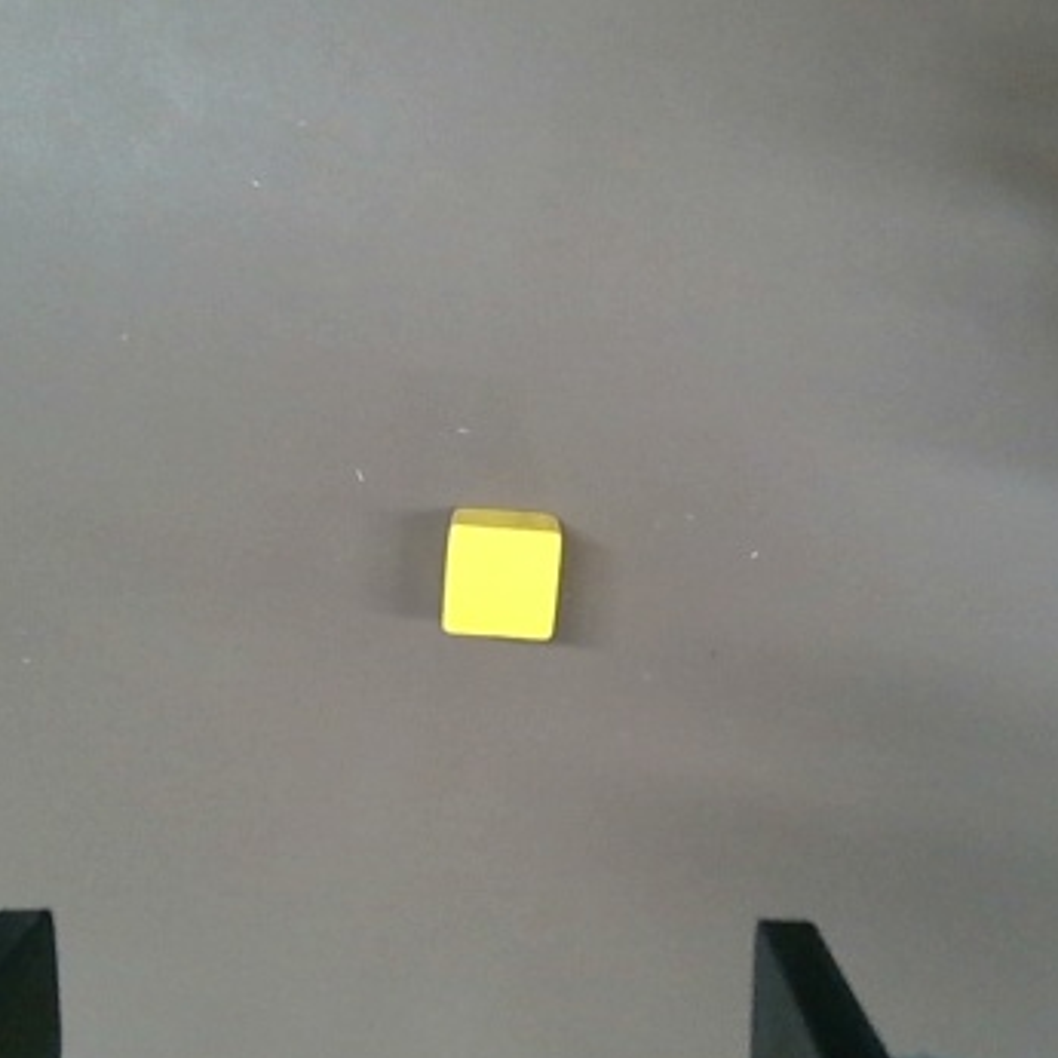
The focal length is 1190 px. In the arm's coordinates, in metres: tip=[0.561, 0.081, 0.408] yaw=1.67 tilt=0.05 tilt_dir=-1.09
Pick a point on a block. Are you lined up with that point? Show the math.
Block: at (504, 556)
Where the gripper would land: (503, 541)
Offset right in the image ≈ 0.000 m
Offset up in the image ≈ -0.007 m
Image right, in the arm's axes = (cos(yaw), sin(yaw)) = (cos(1.67), sin(1.67)) = (-0.099, 0.995)
Image up, in the arm's axes = (-sin(yaw), cos(yaw)) = (-0.995, -0.099)
Move = offset right × image right + offset up × image up = 0.000 × (-0.099, 0.995) + (-0.007) × (-0.995, -0.099) = (0.007, 0.001) m
Goal = tip + move = (0.561, 0.081) + (0.007, 0.001) = (0.568, 0.082) m
Distance to move = √(0.007² + 0.001²) = 0.007 m
Lined up (within 0.02 m)? 0.007 < 0.02, so yes
